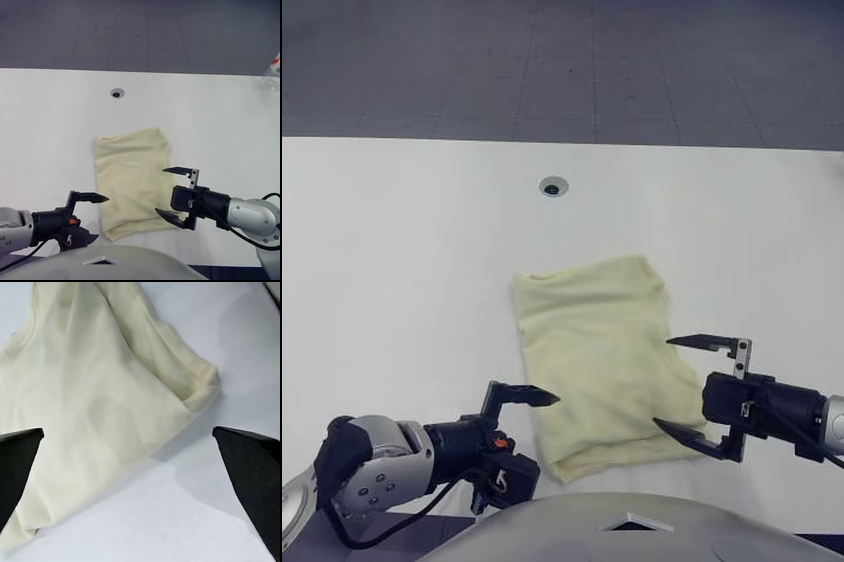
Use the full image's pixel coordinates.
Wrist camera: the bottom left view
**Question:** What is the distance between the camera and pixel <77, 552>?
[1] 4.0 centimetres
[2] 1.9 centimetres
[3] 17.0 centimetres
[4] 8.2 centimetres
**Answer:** [3] 17.0 centimetres

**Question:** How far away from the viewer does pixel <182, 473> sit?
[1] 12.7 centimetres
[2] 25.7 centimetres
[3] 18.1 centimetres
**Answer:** [1] 12.7 centimetres

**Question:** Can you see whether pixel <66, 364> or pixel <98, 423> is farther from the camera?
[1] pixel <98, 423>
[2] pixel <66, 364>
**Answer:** [2] pixel <66, 364>

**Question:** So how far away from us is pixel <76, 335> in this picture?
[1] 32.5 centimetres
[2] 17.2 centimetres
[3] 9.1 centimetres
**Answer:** [2] 17.2 centimetres

